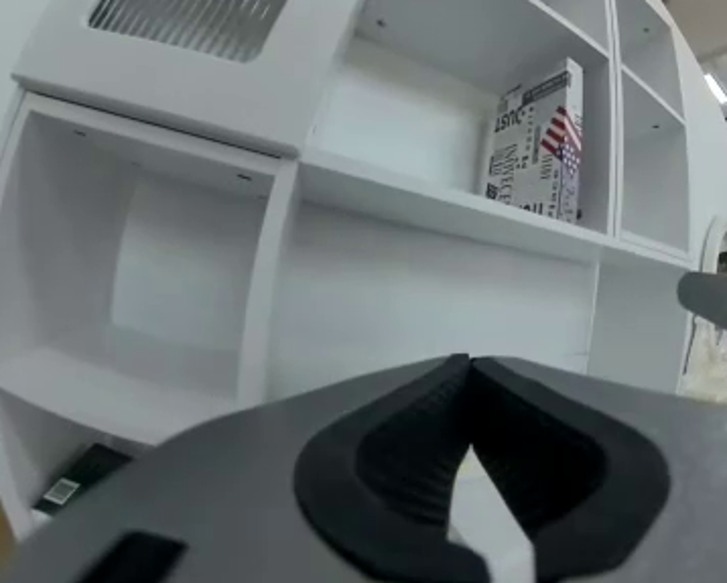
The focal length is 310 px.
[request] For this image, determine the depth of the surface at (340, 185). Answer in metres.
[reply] 0.313m
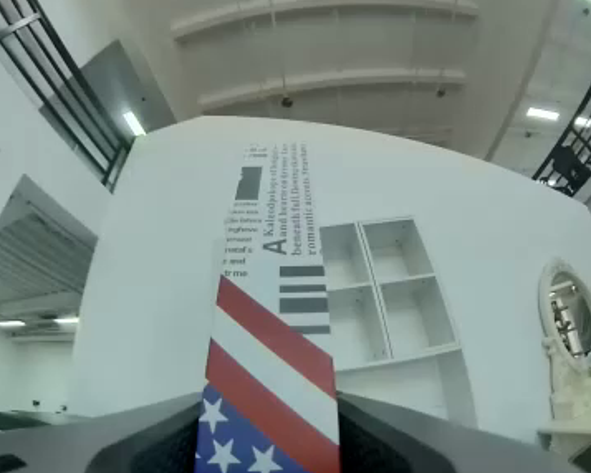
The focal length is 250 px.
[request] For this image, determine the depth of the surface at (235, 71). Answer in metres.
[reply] 4.055m
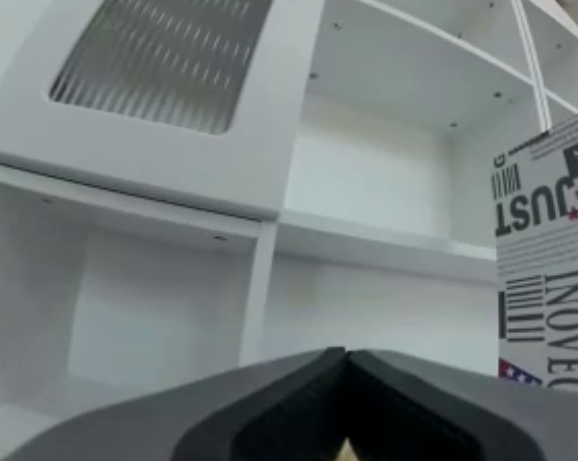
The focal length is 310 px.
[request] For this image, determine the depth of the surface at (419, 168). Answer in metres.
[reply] 0.588m
